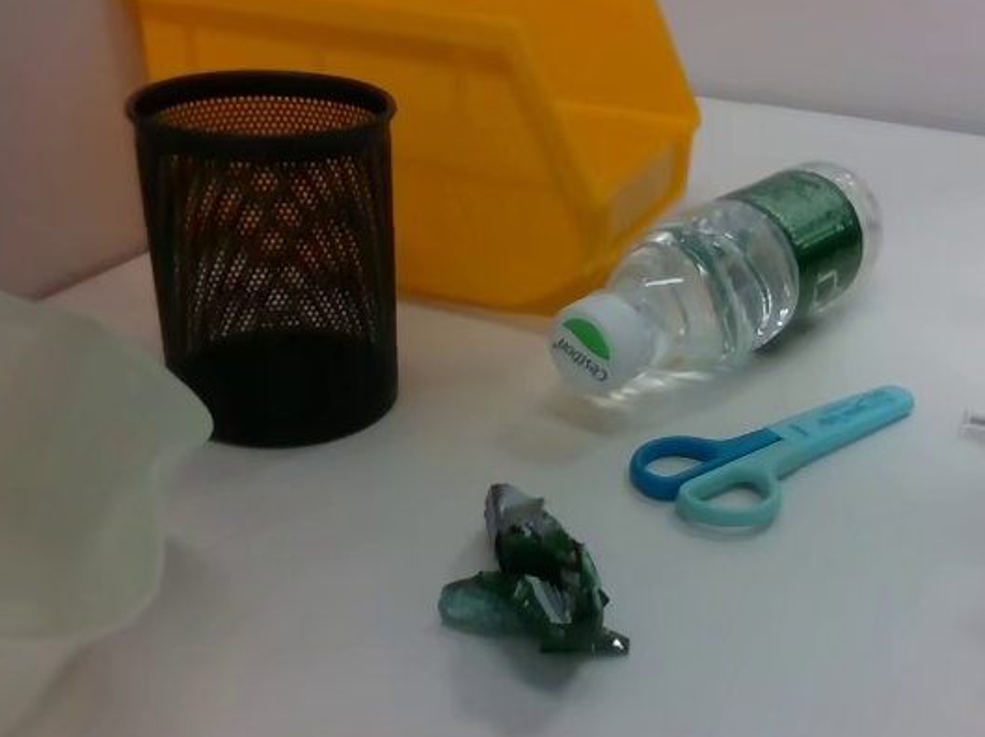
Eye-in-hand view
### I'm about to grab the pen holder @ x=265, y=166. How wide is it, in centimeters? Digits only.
7.5

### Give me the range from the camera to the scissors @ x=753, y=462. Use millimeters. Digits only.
364

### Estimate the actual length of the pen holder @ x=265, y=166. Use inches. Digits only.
5.1

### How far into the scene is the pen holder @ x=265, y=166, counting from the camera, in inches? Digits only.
12.9

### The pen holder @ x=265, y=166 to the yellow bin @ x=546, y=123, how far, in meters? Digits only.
0.124

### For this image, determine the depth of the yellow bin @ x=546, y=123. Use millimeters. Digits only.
416

